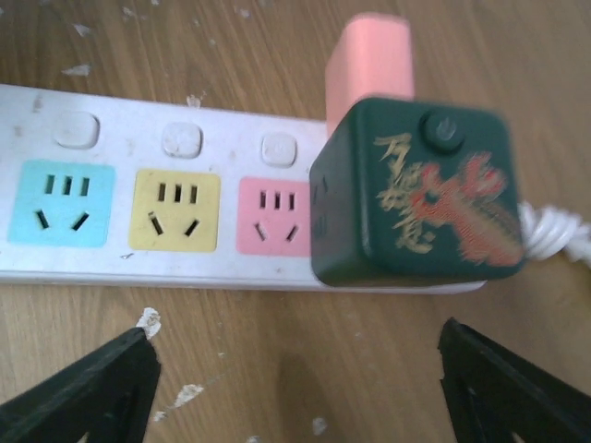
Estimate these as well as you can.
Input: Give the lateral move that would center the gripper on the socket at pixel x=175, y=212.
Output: left by 4.9 centimeters
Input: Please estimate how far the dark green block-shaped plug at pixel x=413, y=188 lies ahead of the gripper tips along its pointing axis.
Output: approx. 2.6 centimeters
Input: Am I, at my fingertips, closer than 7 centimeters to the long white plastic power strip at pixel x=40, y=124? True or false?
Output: false
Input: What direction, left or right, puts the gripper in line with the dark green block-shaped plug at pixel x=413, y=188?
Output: right
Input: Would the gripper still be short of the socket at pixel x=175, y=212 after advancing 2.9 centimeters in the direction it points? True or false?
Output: true
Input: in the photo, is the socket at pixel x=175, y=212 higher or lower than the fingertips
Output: higher
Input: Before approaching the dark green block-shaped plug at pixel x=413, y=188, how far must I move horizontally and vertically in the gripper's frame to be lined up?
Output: right by 3.3 centimeters / up by 3.5 centimeters
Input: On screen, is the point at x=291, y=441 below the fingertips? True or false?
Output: true
